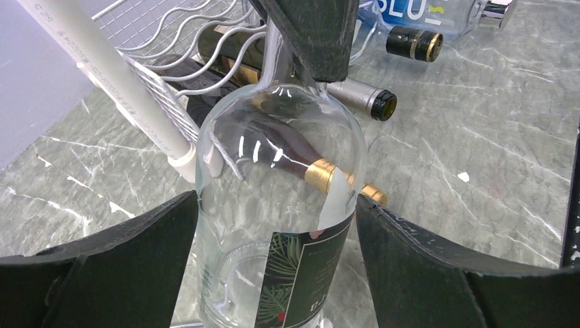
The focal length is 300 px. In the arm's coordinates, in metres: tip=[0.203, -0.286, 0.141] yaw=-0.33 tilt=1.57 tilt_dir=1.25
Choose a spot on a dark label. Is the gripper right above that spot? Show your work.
Dark label: pixel (305, 253)
Spot straight below the gripper: (277, 200)
Gap right in the picture ≈ 0.015 m
Gap up in the picture ≈ -0.032 m
Picture right, in the arm's axes = (cos(yaw), sin(yaw)) = (cos(-0.33), sin(-0.33)) = (0.946, -0.324)
Picture up, in the arm's axes = (-sin(yaw), cos(yaw)) = (0.324, 0.946)
Move = gap right · picture right + gap up · picture up = 0.015 · (0.946, -0.324) + (-0.032) · (0.324, 0.946) = (0.004, -0.035) m
Goal = tip + move = (0.203, -0.286) + (0.004, -0.035) = (0.207, -0.321) m
Length of the move = √(0.004² + (-0.035)²) = 0.035 m
Lined up (within 0.02 m)? 0.035 ≥ 0.02, so no
